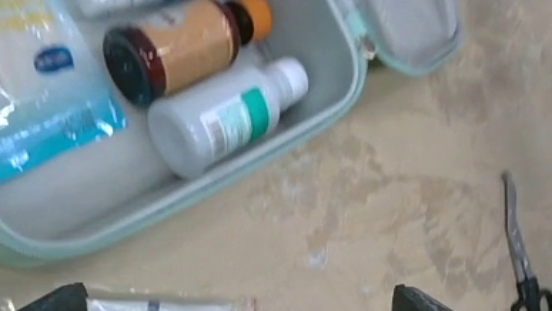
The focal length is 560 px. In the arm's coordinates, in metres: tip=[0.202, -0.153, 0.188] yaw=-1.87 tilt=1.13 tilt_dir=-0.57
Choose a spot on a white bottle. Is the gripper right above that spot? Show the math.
White bottle: pixel (197, 126)
Going straight down, the gripper lands at: (83, 309)
Gap right in the image ~ 0.040 m
Gap up in the image ~ 0.094 m
Image right, in the arm's axes = (cos(yaw), sin(yaw)) = (cos(-1.87), sin(-1.87)) = (-0.295, -0.956)
Image up, in the arm's axes = (-sin(yaw), cos(yaw)) = (0.956, -0.295)
Move = gap right * image right + gap up * image up = 0.040 * (-0.295, -0.956) + 0.094 * (0.956, -0.295) = (0.078, -0.066) m
Target = tip + move = (0.202, -0.153) + (0.078, -0.066) = (0.280, -0.219) m
Length of the move = sqrt(0.078**2 + (-0.066)**2) = 0.102 m
Lined up (within 0.02 m)? 0.102 >= 0.02, so no
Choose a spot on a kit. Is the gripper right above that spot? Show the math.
Kit: pixel (86, 39)
Going straight down, the gripper lands at: (83, 309)
Gap right in the image ~ -0.013 m
Gap up in the image ~ 0.145 m
Image right, in the arm's axes = (cos(yaw), sin(yaw)) = (cos(-1.87), sin(-1.87)) = (-0.295, -0.956)
Image up, in the arm's axes = (-sin(yaw), cos(yaw)) = (0.956, -0.295)
Move = gap right * image right + gap up * image up = -0.013 * (-0.295, -0.956) + 0.145 * (0.956, -0.295) = (0.142, -0.030) m
Target = tip + move = (0.202, -0.153) + (0.142, -0.030) = (0.344, -0.183) m
Length of the move = sqrt(0.142**2 + (-0.030)**2) = 0.145 m
Lined up (within 0.02 m)? 0.145 >= 0.02, so no
